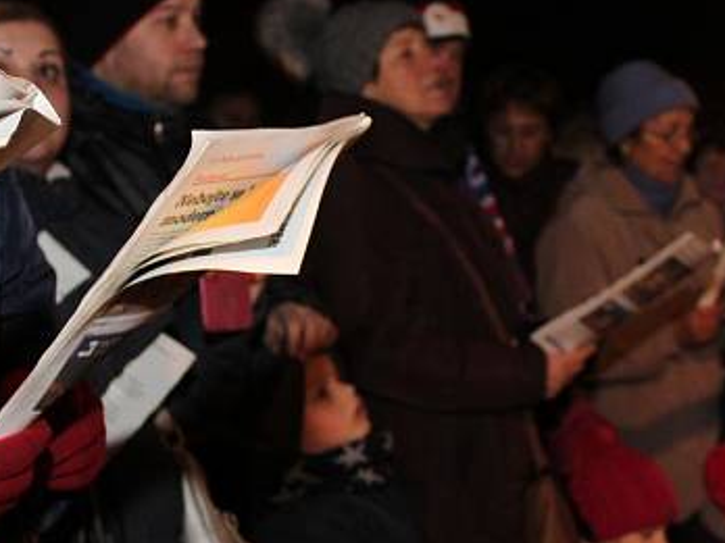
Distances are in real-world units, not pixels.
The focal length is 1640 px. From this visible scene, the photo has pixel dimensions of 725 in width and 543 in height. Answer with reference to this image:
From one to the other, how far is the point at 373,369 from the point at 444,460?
0.30 metres

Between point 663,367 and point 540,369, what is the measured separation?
1058mm

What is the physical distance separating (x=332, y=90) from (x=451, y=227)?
600 mm

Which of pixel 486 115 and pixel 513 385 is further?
pixel 486 115

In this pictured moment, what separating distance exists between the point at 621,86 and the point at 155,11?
7.31 ft

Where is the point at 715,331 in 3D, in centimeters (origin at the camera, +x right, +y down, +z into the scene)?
(114, 19, 525)

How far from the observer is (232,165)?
5.95 ft

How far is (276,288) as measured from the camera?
3.76 metres

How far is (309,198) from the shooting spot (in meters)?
1.93

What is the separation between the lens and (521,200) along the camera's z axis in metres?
6.41

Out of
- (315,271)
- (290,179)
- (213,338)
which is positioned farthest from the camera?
(315,271)

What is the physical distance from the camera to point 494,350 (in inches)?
165

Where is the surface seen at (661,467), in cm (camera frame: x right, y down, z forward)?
(92, 60, 500)

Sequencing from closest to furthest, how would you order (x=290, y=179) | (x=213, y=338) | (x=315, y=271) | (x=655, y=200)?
(x=290, y=179)
(x=213, y=338)
(x=315, y=271)
(x=655, y=200)

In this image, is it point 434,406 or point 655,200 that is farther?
point 655,200

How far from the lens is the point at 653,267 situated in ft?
13.8

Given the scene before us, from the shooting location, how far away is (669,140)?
5.63m

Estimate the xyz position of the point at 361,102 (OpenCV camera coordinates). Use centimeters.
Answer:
(0, -44, 436)

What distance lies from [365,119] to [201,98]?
5624 mm

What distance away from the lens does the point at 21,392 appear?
1.83 m

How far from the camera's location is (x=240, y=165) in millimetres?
1825

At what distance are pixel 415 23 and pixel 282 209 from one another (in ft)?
8.99

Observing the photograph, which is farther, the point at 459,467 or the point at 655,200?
the point at 655,200
